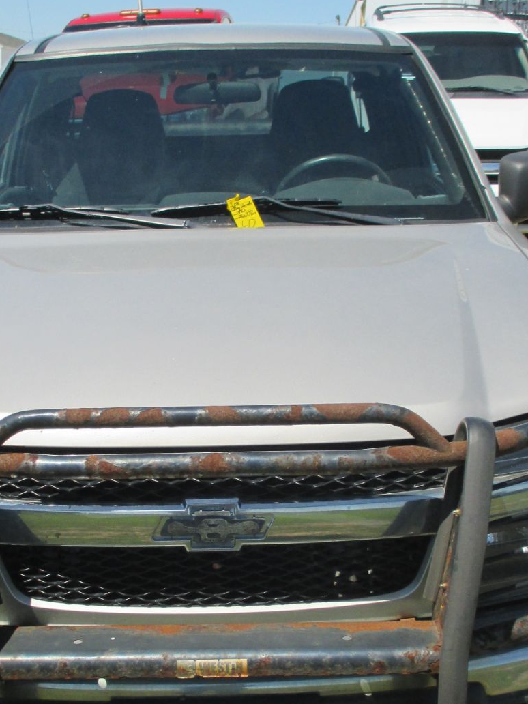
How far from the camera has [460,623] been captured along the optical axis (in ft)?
6.21

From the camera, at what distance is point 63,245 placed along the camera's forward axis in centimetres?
288

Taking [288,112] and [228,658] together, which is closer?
[228,658]

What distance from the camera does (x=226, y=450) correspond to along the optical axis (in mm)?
2001

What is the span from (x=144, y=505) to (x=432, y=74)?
7.78 ft

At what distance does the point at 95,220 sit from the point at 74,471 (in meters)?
1.35

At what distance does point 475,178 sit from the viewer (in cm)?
332

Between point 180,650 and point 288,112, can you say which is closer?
point 180,650

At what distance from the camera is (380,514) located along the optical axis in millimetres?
1977

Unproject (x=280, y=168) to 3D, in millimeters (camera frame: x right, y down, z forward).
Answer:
(52, -590, 3358)

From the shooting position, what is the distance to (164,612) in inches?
80.2

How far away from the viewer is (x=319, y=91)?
3612 millimetres

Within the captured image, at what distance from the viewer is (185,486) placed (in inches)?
78.1

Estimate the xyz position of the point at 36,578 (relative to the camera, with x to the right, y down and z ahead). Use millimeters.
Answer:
(-480, 476, 2068)

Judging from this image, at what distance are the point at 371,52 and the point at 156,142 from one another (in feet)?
2.95

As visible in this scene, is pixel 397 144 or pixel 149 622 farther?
pixel 397 144

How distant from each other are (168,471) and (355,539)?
41 cm

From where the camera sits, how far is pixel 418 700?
2.02m

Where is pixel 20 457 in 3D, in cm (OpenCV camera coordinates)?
(-46, 20, 187)

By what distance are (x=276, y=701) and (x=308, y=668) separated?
15 cm

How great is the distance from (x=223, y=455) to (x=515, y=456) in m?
0.65
